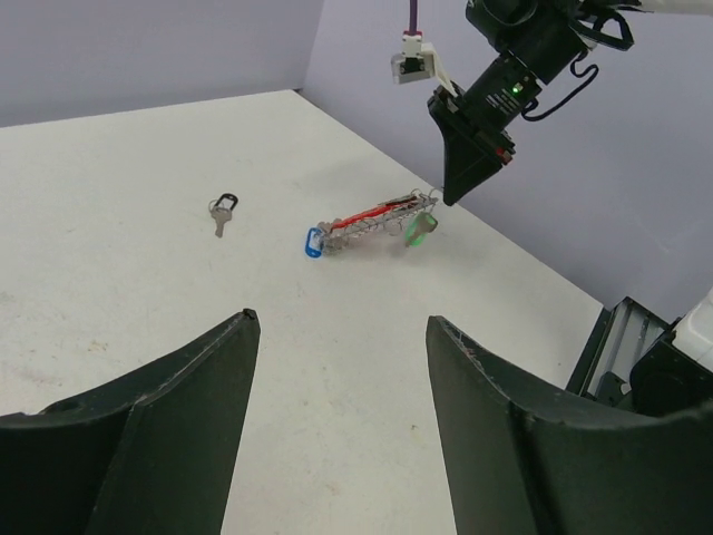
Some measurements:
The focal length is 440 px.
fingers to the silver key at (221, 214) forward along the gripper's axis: 314 millimeters.
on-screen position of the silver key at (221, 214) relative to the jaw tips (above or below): Above.
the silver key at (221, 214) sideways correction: 164 millimeters to the left.
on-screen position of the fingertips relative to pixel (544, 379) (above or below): Above.
